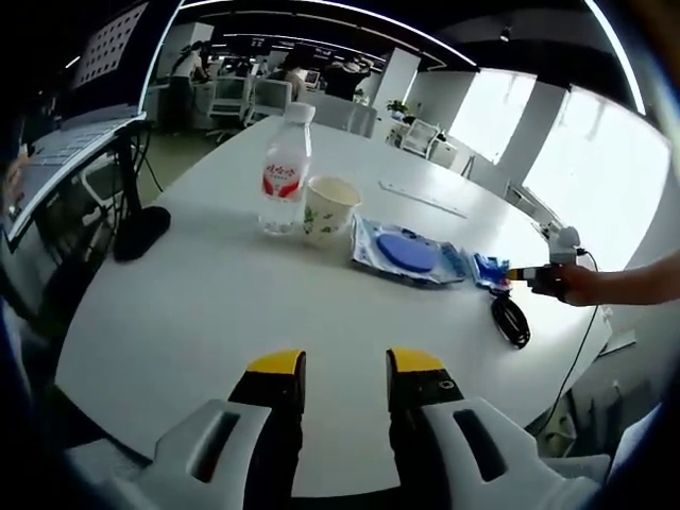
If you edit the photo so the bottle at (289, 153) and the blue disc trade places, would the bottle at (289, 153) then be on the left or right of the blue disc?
right

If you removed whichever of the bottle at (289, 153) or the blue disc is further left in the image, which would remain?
the blue disc

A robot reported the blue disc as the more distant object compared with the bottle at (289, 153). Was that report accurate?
yes

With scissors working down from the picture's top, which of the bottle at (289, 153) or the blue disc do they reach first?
the bottle

